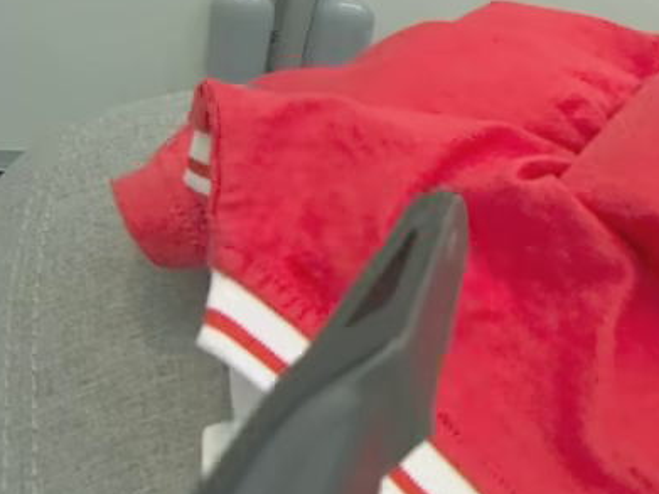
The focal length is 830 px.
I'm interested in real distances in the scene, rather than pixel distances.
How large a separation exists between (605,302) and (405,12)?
465 millimetres

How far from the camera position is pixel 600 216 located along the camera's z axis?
0.170m

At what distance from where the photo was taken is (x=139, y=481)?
22.3 cm

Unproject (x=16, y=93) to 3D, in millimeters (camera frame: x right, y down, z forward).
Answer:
(-195, -102, 608)

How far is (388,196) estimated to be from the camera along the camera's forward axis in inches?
7.10

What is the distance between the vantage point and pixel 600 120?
0.671ft

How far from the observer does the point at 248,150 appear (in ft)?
0.603

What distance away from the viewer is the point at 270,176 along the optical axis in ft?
0.599

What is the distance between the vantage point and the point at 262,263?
0.582 feet

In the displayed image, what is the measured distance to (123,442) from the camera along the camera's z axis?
0.761 ft

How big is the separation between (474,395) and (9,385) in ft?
0.459

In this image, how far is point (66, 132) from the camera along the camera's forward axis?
333mm

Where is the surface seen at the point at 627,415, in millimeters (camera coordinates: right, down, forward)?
(58, 35, 160)

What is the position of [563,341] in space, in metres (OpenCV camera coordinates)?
(0.048, 0.021, 0.169)

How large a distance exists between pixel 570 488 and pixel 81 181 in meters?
0.201
